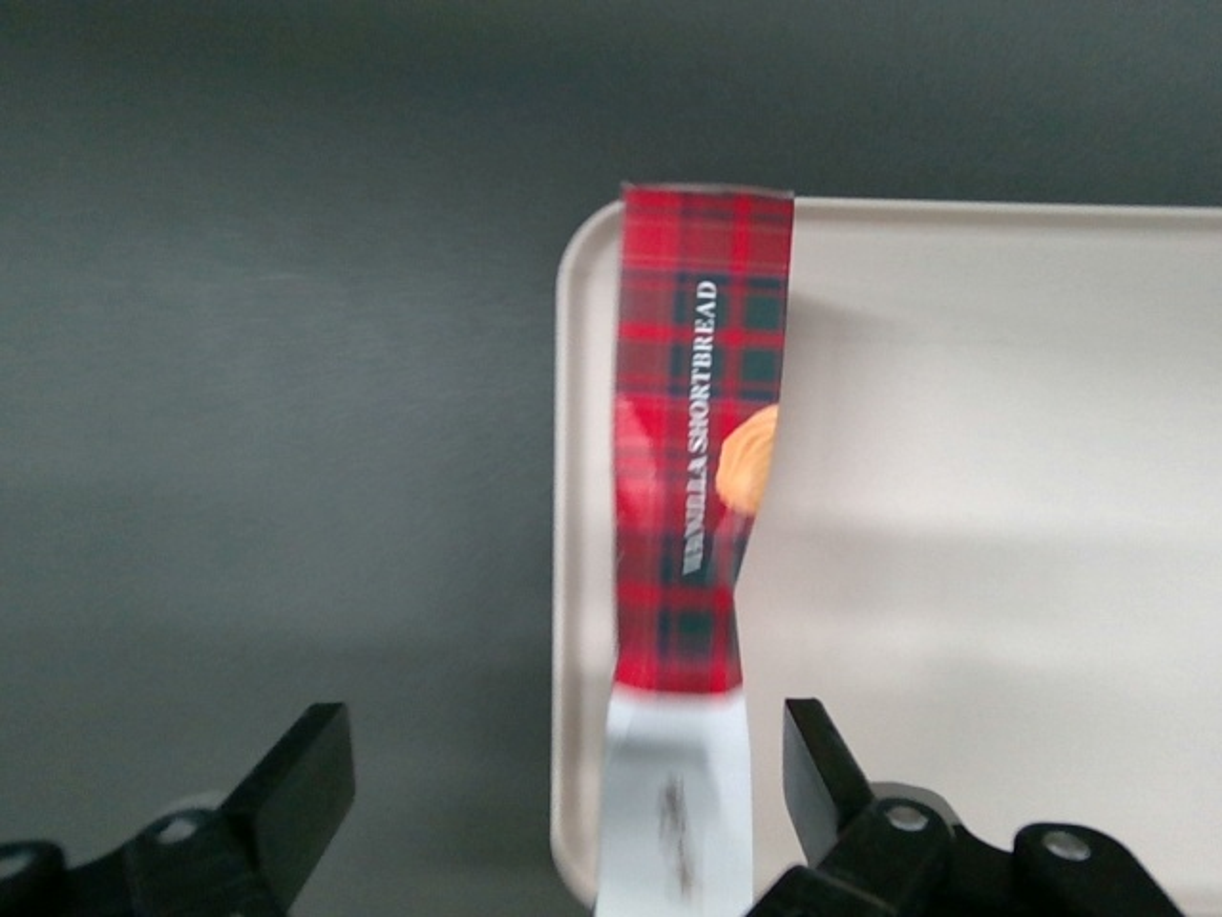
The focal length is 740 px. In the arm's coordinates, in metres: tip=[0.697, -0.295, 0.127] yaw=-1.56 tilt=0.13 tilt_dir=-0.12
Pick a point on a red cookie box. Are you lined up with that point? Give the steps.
Red cookie box: pixel (697, 476)
Going straight down, the gripper lands at: (577, 595)
Gap right in the image ≈ 0.033 m
Gap up in the image ≈ 0.050 m
Image right, in the arm's axes = (cos(yaw), sin(yaw)) = (cos(-1.56), sin(-1.56)) = (0.011, -1.000)
Image up, in the arm's axes = (-sin(yaw), cos(yaw)) = (1.000, 0.011)
Move = gap right · image right + gap up · image up = 0.033 · (0.011, -1.000) + 0.050 · (1.000, 0.011) = (0.050, -0.032) m
New position = tip + move = (0.697, -0.295) + (0.050, -0.032) = (0.747, -0.327) m
Length of the move = √(0.050² + (-0.032)²) = 0.059 m
Lined up (within 0.02 m)? 0.059 ≥ 0.02, so no
